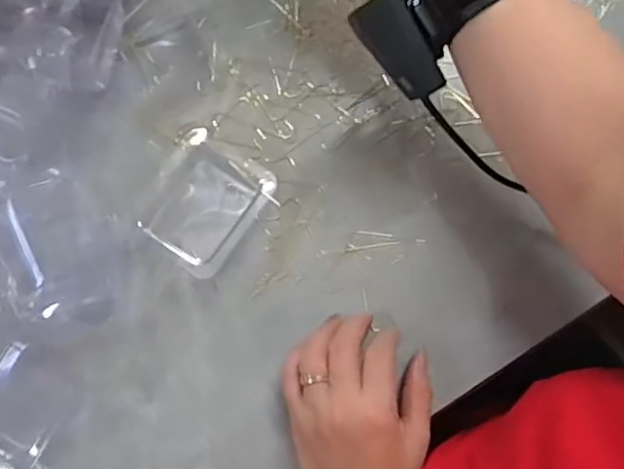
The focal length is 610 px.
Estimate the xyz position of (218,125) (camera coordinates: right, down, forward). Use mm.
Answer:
(-73, -85, 477)

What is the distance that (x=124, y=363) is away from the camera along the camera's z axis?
17.08 inches

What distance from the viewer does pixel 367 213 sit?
1.507 feet

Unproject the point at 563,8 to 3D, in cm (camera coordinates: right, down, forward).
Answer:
(14.1, -12.7, 34.4)

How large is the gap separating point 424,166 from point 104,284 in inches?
9.98

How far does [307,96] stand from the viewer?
481 millimetres

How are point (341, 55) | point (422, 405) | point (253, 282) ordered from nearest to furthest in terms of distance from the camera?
point (422, 405)
point (253, 282)
point (341, 55)

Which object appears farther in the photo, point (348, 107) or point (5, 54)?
point (348, 107)

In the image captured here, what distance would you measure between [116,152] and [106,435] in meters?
0.205

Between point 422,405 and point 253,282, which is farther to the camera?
point 253,282

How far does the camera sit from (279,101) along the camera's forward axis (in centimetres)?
48.1

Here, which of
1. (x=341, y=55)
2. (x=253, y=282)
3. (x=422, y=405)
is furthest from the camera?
(x=341, y=55)

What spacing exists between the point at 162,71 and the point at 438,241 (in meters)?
0.251

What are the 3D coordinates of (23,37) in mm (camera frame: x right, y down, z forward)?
(-200, -137, 426)

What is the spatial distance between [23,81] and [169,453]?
10.95 inches

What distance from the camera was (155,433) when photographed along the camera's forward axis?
1.392 feet

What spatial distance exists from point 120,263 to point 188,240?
0.051 metres

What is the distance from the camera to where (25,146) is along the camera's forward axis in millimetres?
433

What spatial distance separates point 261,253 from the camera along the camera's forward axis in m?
0.452

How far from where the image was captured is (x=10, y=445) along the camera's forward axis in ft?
1.376

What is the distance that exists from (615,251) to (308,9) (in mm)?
306

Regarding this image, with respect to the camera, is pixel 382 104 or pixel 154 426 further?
pixel 382 104

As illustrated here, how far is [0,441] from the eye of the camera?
0.419m
